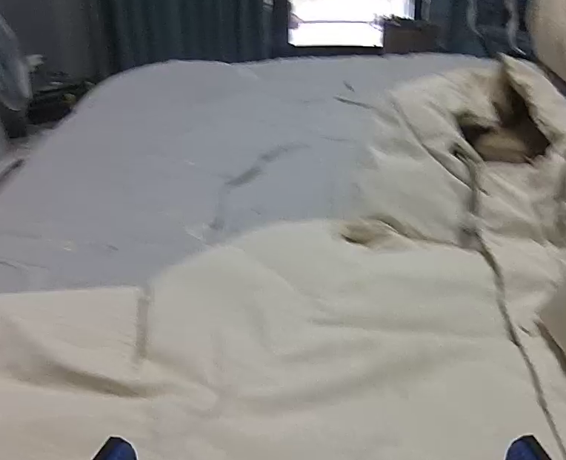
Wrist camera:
Q: Is a large cream padded coat in the frame?
A: yes
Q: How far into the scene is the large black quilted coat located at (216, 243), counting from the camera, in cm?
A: not found
Q: The surface at (163, 165) is how far from the surface at (474, 90), in cm?
A: 39.4cm
